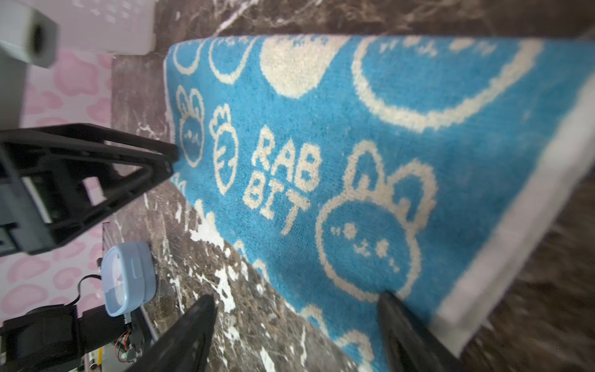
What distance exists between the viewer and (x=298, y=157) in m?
0.115

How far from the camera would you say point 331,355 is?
0.393 ft

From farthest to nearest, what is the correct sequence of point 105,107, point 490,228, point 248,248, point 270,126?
1. point 105,107
2. point 248,248
3. point 270,126
4. point 490,228

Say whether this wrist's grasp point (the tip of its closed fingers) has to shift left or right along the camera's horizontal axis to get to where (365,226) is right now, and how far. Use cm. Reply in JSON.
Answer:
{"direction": "right", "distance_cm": 3.3}

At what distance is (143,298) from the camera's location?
0.981ft

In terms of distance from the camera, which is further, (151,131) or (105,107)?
(105,107)

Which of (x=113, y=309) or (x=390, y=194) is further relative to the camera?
(x=113, y=309)

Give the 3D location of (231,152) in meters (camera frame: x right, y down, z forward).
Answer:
(-0.047, -0.024, 0.154)

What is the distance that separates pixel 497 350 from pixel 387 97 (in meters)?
0.097

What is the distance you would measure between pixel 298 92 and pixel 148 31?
303 millimetres

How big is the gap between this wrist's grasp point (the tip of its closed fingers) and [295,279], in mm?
32

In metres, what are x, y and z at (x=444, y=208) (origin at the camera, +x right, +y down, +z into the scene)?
(0.055, 0.008, 0.077)

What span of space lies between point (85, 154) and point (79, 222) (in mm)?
41

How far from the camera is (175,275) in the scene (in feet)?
0.876

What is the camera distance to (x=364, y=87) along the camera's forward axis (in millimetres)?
91

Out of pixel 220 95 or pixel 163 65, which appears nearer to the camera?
pixel 220 95

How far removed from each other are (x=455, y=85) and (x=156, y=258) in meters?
0.377

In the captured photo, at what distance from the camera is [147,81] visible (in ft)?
1.029

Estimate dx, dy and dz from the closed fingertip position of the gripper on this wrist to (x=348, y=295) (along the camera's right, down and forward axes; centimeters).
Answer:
(2.7, 0.0, 1.0)

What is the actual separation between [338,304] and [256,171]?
0.288 feet

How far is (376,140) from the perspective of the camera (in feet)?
0.296

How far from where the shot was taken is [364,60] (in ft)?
0.299

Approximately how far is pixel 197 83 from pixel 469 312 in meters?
0.219

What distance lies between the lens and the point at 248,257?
0.155 metres

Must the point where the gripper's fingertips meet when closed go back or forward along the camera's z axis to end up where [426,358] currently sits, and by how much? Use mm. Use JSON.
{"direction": "back", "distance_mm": 36}

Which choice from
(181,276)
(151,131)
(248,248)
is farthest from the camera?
(151,131)

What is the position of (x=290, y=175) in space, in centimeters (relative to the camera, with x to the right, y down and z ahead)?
(-0.3, -0.6, 12.1)
